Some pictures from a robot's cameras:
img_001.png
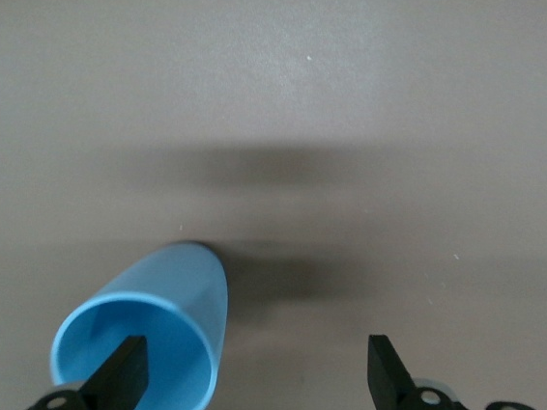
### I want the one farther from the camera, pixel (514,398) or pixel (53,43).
That would be pixel (514,398).

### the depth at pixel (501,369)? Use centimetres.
Close to 30 cm.

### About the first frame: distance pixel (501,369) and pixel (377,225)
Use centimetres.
I get 17 cm.

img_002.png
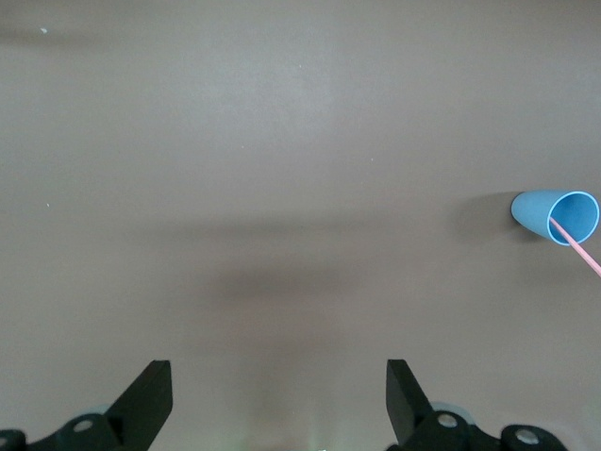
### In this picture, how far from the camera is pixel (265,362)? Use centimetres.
About 66 cm from the camera.

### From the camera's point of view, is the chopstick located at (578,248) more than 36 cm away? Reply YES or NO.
YES

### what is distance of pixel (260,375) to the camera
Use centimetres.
Around 67 cm.

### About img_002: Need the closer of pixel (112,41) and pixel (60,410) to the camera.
Pixel (112,41) is closest.

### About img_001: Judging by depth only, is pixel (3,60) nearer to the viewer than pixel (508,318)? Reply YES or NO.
YES

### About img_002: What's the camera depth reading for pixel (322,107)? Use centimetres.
Roughly 56 cm from the viewpoint.

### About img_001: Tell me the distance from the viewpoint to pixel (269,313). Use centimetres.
Pixel (269,313) sits about 30 cm away.

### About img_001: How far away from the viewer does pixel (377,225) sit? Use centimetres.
About 27 cm.

